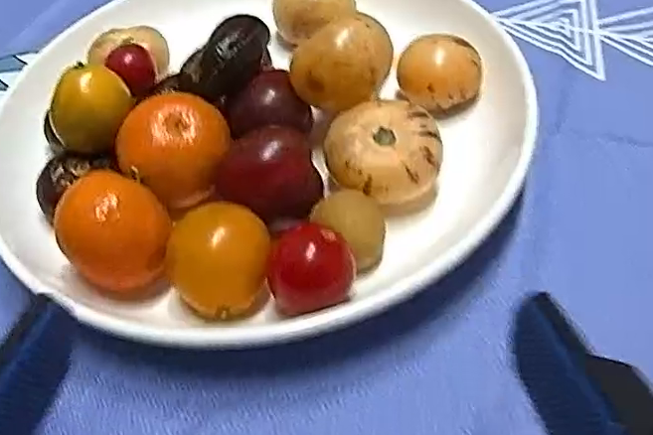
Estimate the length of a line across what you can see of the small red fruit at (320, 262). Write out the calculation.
Physical size ≈ 2.9 cm
Edges: (267, 282), (350, 252)
Size in the image = √((350 − 267)² + (282 − 252)²) = 88 px
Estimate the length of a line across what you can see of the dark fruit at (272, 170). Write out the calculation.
Physical size ≈ 3.9 cm
Edges: (230, 148), (321, 196)
Size in the image = √((321 − 230)² + (196 − 148)²) = 103 px
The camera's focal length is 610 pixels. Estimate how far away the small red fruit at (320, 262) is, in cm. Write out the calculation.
Depth = focal length × physical size / size in the image = 610 × 2.9 / 88 = 20.1 cm
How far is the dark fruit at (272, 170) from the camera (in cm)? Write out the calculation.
Depth = focal length × physical size / size in the image = 610 × 3.9 / 103 = 23.1 cm
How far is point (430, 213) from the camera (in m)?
0.240
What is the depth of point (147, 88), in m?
0.290
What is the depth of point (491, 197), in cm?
21.4
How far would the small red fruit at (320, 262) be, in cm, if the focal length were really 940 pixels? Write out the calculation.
Depth = focal length × physical size / size in the image = 940 × 2.9 / 88 = 31.0 cm
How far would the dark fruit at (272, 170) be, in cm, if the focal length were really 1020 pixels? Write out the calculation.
Depth = focal length × physical size / size in the image = 1020 × 3.9 / 103 = 38.6 cm
